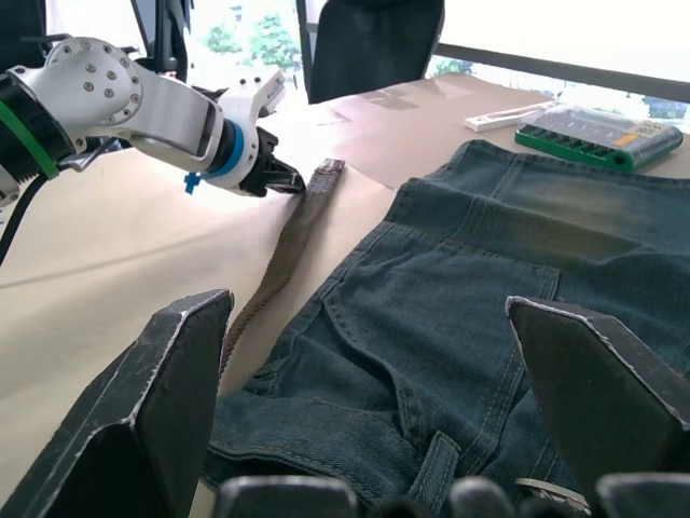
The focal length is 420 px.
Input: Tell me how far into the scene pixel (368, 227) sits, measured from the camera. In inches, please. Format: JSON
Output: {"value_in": 16.0}
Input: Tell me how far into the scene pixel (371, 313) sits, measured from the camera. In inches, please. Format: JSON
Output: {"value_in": 11.6}
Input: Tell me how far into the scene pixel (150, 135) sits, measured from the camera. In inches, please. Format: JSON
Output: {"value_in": 11.5}
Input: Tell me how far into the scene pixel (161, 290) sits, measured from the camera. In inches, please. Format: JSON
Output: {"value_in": 13.4}
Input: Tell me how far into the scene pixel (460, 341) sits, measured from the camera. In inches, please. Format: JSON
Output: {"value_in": 10.6}
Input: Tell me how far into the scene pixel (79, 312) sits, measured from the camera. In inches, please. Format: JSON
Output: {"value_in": 12.7}
